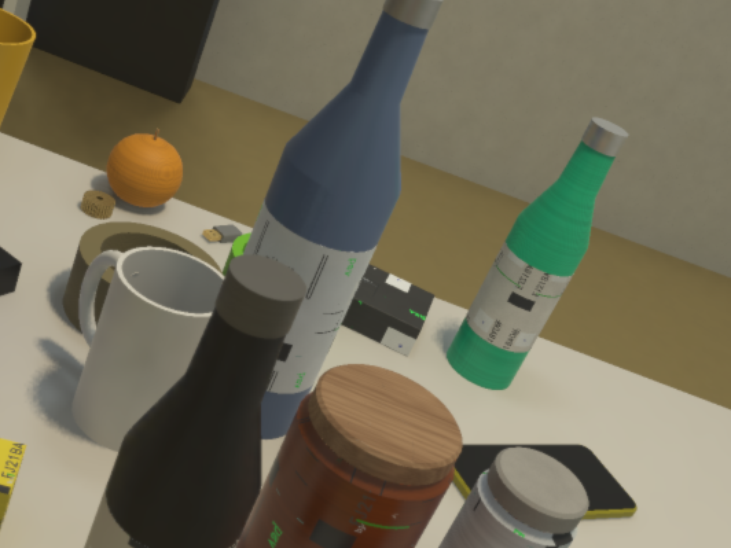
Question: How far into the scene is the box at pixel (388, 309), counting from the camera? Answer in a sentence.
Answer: I'd say 85 cm.

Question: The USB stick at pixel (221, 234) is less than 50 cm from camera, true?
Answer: No

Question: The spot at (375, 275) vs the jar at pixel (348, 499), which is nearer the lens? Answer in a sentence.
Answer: The nearer one is the jar at pixel (348, 499).

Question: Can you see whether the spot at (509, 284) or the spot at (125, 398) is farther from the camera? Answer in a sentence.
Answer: The spot at (509, 284) is the farther one.

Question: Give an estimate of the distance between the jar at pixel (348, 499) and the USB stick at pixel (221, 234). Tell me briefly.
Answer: Straight line: 43 cm.

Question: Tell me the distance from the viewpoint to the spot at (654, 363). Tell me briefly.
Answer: Estimated at 265 cm.

